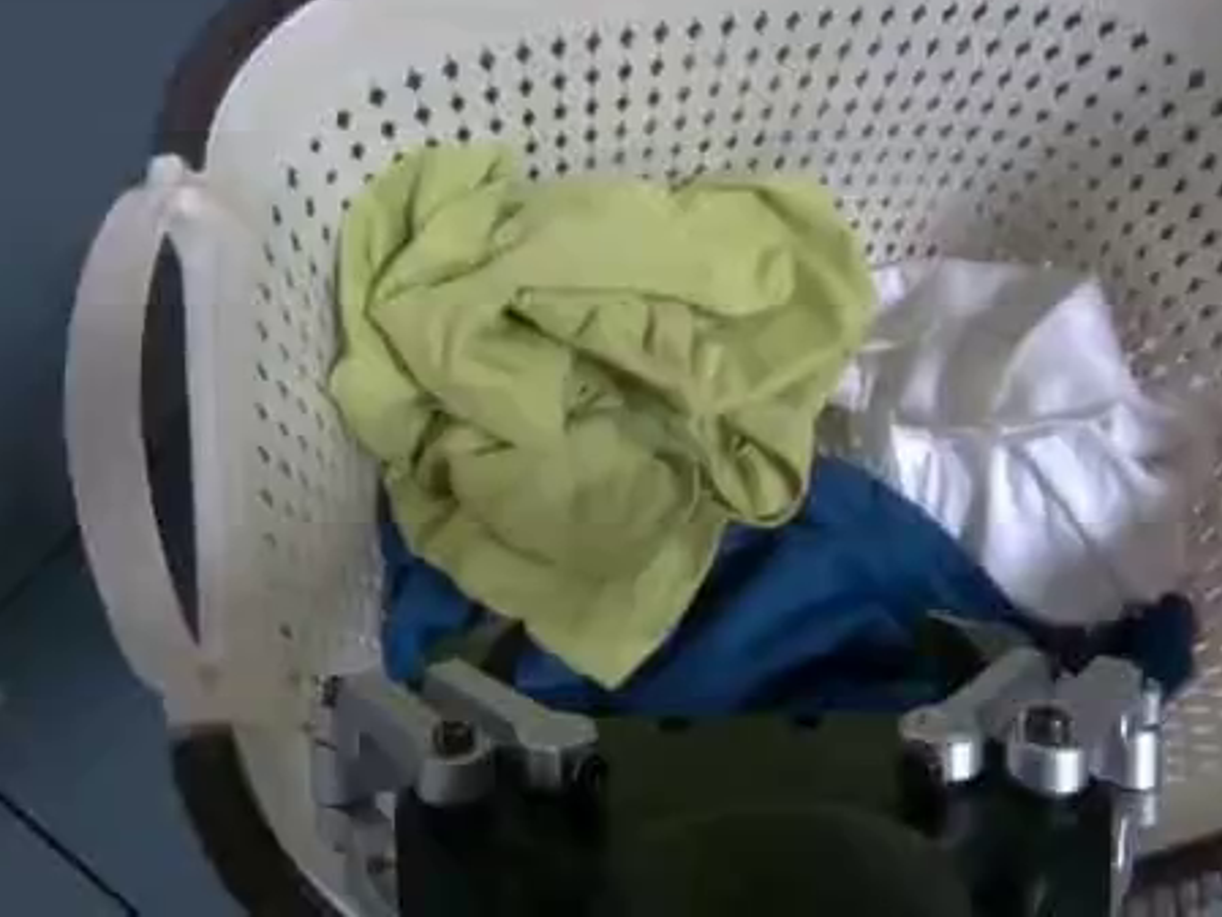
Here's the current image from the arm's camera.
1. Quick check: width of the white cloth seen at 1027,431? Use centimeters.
9.8
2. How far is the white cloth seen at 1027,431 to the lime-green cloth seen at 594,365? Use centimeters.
16.5
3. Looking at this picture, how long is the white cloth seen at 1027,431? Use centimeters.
15.7
